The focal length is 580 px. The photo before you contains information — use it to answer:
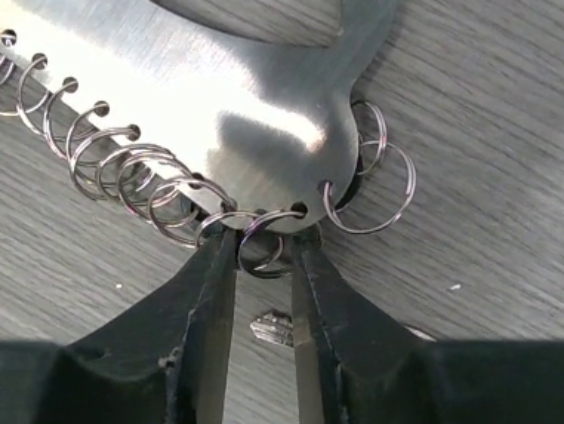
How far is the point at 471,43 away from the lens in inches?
5.30

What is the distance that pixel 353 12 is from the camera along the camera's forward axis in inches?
5.25

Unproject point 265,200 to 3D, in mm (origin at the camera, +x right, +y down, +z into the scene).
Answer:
(-4, -3, 144)

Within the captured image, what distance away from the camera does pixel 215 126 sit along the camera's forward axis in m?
0.142

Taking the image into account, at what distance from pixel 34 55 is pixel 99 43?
0.057ft

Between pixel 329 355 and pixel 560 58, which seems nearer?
pixel 329 355

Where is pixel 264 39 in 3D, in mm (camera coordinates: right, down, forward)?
(-4, -43, 141)

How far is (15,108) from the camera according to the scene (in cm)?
15.6

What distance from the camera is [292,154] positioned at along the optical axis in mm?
141

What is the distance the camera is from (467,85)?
0.137 m

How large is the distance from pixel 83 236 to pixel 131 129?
3.8 centimetres

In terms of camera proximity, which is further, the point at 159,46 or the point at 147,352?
the point at 159,46

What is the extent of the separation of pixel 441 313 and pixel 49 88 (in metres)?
0.117

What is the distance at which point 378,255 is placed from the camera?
0.152 m

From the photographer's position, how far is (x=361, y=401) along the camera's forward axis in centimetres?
4.7

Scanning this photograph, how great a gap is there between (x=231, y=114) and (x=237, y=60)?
0.044 ft

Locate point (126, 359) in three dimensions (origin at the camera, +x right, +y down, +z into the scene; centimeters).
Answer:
(-2.0, 1.9, 7.4)

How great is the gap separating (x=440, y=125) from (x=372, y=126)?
0.054ft

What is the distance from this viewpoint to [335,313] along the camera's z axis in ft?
0.312

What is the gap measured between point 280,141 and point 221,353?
0.173ft

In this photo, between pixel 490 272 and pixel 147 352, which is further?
pixel 490 272
